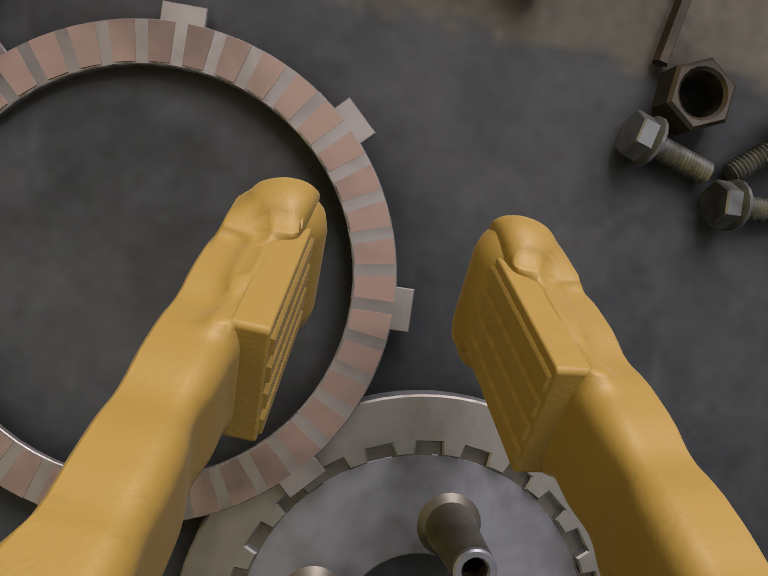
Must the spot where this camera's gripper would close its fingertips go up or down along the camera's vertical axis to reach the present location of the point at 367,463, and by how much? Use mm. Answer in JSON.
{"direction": "down", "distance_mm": 45}

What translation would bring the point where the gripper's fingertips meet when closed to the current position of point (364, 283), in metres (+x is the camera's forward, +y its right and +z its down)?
(0.027, -0.006, 0.003)

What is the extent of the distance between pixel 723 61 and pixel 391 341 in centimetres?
10.8

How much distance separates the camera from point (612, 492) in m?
0.095

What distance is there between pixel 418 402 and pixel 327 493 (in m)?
0.030

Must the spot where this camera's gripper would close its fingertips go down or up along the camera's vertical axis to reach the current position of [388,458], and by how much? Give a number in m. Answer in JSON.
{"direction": "down", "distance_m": 0.044}

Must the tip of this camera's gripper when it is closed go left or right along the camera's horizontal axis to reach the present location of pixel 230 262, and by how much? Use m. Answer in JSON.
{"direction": "left", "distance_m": 0.025}

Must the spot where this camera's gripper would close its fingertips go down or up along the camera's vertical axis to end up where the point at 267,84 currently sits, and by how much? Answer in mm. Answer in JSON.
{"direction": "up", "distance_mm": 42}

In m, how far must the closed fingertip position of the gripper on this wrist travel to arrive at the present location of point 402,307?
0.030

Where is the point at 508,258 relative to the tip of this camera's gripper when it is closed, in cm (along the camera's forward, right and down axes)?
(-1.3, 2.0, -0.1)

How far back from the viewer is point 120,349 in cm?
16.5

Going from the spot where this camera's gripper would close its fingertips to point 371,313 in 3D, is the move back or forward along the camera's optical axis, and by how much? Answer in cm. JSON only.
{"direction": "forward", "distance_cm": 2.8}

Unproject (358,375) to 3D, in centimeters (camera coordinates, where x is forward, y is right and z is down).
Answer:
(16.4, -0.6, 2.0)

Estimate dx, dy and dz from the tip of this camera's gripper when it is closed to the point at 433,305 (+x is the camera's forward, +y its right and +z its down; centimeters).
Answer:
(3.8, 1.0, 0.8)

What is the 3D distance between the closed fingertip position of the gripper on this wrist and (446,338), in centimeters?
4.4

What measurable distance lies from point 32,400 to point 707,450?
0.165m

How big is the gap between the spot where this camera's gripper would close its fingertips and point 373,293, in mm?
28

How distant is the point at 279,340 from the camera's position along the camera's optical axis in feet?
0.345

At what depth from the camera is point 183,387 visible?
0.087 meters

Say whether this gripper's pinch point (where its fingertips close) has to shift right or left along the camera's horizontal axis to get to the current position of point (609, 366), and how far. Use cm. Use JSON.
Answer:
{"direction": "right", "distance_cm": 3.2}
